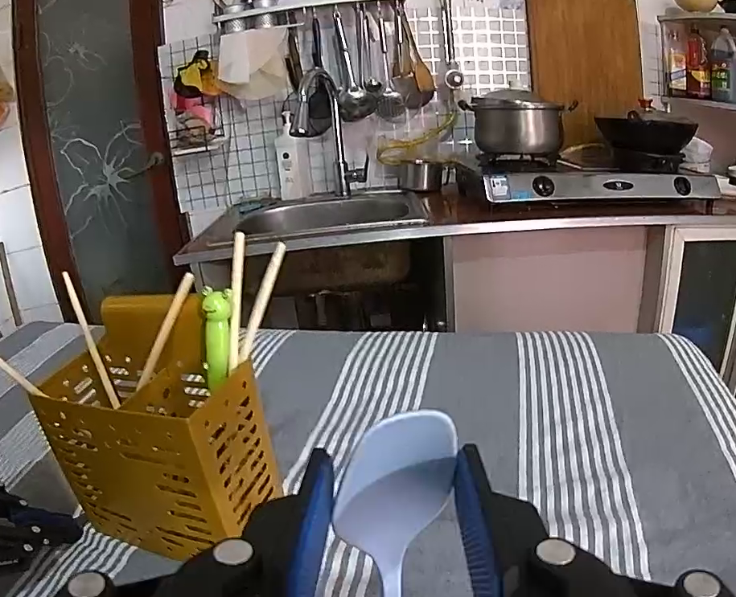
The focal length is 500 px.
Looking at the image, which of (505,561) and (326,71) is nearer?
(505,561)

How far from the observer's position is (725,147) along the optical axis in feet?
4.976

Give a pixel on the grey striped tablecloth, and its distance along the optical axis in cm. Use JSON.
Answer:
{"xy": [575, 414], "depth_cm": 39.7}

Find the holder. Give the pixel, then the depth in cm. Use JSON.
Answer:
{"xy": [157, 446], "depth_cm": 24.8}

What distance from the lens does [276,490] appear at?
324 millimetres

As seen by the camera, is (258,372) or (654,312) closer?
(258,372)

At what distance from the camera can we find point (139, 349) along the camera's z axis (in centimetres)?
32.6

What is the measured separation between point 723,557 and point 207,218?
1672 mm

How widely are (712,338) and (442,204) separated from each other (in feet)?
2.927

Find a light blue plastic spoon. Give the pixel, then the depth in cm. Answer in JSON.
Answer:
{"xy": [402, 510], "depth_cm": 11.9}

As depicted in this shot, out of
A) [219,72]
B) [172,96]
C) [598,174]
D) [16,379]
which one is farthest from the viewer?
[172,96]

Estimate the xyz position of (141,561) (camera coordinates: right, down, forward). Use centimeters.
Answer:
(-16.5, 18.4, 29.0)

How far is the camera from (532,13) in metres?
1.373

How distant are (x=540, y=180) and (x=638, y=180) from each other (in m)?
0.280

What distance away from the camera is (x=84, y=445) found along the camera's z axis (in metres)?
0.272

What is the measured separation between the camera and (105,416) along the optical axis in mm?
252

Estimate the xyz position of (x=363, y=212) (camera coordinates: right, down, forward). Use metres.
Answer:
(-0.011, -0.227, 1.293)

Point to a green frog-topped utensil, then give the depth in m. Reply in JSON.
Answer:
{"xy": [217, 329], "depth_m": 0.285}

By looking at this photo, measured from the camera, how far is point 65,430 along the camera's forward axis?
272mm

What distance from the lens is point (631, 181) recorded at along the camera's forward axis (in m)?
1.103

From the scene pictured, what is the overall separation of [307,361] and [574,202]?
0.880m
